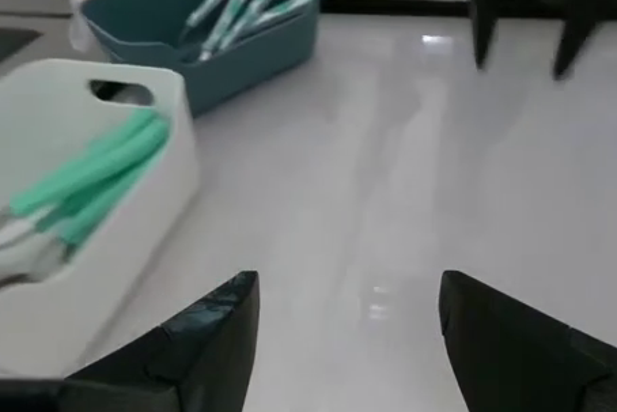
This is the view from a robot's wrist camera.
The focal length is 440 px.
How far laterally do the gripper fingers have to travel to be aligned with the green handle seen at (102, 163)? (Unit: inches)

5.7 left

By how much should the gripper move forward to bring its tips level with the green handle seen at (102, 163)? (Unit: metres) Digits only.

0.183

